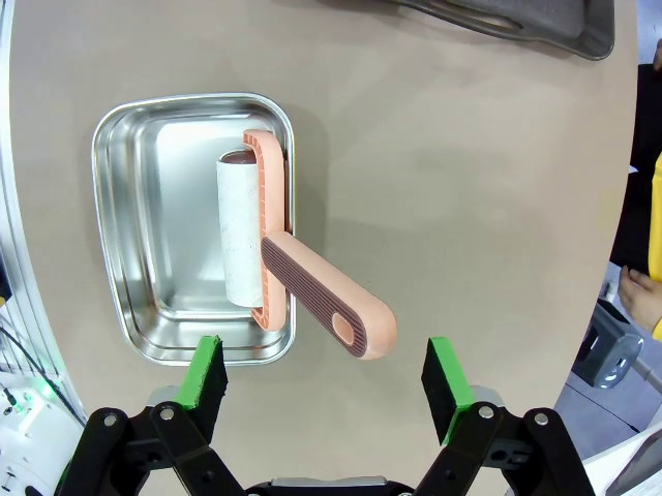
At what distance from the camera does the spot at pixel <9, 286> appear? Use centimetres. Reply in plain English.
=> 41.3 centimeters, roughly.
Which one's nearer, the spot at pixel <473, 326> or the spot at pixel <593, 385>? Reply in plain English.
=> The spot at pixel <473, 326> is closer.
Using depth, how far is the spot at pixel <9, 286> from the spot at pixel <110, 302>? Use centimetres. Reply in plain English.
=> Roughly 31.4 centimeters.
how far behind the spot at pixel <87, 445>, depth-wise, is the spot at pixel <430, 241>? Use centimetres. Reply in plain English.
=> Just about 23.3 centimeters.
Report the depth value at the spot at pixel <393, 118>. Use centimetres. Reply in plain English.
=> Its depth is about 26.3 centimeters.
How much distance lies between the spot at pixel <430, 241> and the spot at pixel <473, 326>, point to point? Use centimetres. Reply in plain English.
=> About 10.6 centimeters apart.
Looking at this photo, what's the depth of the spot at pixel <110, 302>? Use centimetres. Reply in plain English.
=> Around 28.9 centimeters.
